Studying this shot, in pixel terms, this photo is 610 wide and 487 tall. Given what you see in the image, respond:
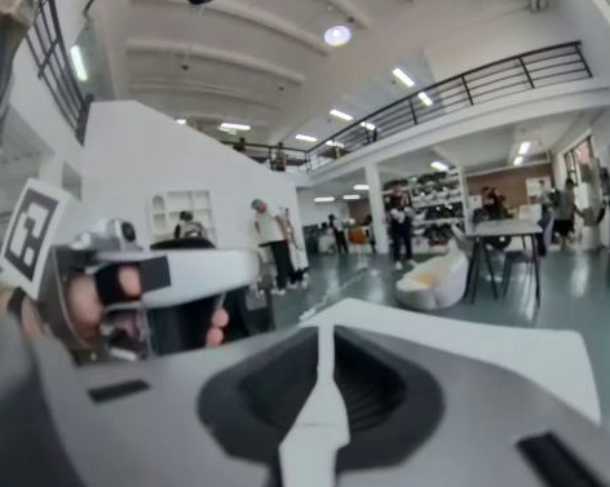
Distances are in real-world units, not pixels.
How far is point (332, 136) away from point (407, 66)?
3107 mm

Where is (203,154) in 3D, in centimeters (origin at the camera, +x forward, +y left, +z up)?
(302.7, 179.6, 152.7)

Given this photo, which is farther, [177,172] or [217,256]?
[177,172]

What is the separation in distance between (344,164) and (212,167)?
3370 millimetres

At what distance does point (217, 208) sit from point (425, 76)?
22.881ft

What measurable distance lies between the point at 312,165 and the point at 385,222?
3.50 meters

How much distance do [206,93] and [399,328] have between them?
315.77 inches

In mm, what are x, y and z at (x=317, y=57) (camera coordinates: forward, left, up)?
(4579, -261, 5798)

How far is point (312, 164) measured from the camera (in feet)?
21.32

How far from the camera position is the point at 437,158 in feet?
13.78

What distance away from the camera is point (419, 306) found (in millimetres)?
1713

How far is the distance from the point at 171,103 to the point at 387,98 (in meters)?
7.71

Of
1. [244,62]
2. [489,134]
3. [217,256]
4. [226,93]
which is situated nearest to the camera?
[217,256]

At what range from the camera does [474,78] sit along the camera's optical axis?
6.798 feet

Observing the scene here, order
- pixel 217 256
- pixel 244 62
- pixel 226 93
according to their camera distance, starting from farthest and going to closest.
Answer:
pixel 226 93 > pixel 244 62 > pixel 217 256

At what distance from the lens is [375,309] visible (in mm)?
590

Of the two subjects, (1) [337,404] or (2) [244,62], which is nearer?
(1) [337,404]

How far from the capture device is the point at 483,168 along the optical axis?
484.8 centimetres

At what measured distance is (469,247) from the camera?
1.55 metres

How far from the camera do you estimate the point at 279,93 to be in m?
6.05

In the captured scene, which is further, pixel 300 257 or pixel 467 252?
pixel 300 257

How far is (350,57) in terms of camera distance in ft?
13.28

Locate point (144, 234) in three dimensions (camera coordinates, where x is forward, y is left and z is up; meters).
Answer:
(2.409, 2.328, 0.102)
